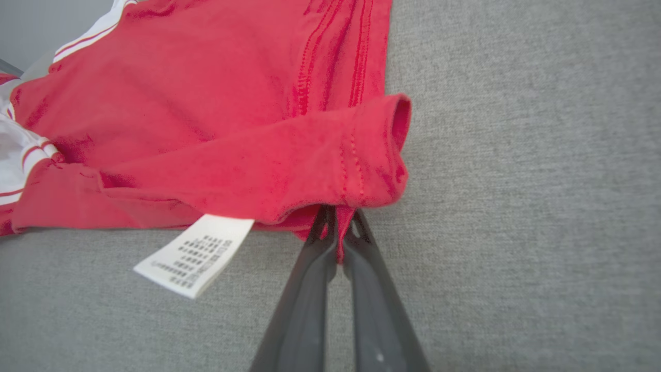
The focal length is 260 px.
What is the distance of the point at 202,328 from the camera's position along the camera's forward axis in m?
0.14

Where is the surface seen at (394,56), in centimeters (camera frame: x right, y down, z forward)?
(3.6, -7.2, 14.2)

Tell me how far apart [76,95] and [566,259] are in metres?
0.36

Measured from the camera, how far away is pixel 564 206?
0.10m

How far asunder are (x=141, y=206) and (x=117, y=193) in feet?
0.06

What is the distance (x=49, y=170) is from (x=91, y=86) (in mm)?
80

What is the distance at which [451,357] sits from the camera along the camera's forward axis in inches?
3.95

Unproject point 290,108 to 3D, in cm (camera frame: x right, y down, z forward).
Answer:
(-2.2, -4.2, 14.1)

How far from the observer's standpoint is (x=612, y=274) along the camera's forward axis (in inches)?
3.52

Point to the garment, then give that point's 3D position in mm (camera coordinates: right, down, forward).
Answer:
[258, 155], at (-33, -13, 118)

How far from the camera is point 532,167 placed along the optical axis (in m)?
0.11

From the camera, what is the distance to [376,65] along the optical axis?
0.456 ft

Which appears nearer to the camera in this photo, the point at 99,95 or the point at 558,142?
the point at 558,142

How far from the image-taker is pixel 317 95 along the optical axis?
138 mm

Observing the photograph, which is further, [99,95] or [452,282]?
[99,95]

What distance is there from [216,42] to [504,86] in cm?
19.0

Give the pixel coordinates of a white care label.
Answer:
[193,256]

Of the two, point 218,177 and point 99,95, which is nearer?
point 218,177

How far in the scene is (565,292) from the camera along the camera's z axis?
3.66 inches
